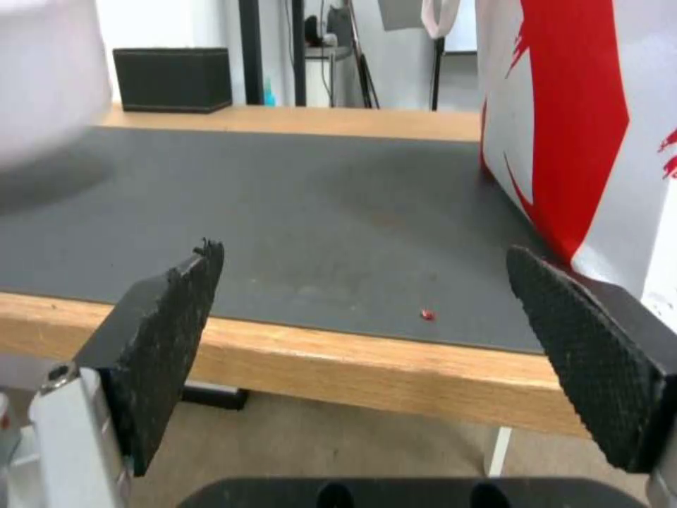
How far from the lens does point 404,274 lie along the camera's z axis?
0.253 meters

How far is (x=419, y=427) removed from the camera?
43.58 inches

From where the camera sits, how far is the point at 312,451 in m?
1.046

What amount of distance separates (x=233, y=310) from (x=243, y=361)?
28mm

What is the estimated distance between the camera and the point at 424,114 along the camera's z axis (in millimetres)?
707

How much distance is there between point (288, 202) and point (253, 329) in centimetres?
14.9

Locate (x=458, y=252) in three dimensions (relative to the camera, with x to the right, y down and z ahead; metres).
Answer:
(0.095, 0.001, 0.276)

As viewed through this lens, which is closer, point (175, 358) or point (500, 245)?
point (175, 358)

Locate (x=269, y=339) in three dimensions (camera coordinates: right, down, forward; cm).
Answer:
(-4.3, 4.0, 20.9)

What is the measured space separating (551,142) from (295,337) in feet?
0.602

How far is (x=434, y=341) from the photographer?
0.206 metres

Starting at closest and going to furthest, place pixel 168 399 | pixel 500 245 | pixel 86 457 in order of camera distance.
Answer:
pixel 86 457, pixel 168 399, pixel 500 245

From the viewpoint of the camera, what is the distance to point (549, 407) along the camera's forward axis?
189 mm

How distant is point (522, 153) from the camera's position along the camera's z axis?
242 mm

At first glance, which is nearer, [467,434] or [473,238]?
[473,238]

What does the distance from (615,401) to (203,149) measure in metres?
0.513

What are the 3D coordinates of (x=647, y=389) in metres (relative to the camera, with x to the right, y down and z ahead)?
(0.066, 0.022, 0.073)

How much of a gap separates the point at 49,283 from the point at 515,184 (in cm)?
34.5

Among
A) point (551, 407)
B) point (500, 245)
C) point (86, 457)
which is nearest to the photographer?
point (86, 457)

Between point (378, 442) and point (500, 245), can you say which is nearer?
point (500, 245)

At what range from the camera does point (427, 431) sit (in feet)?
3.583

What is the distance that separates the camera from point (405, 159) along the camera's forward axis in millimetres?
456

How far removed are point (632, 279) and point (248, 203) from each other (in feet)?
0.982
